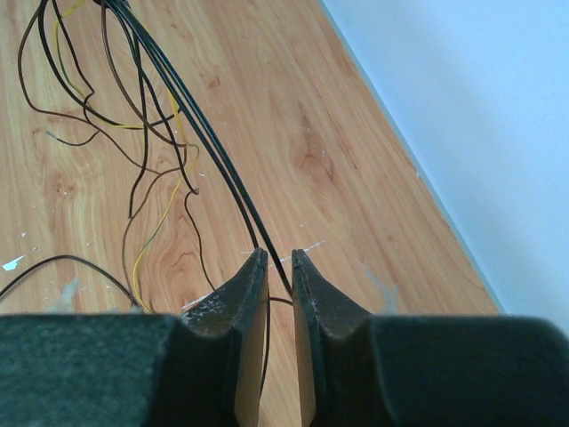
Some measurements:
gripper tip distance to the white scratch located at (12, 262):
271mm
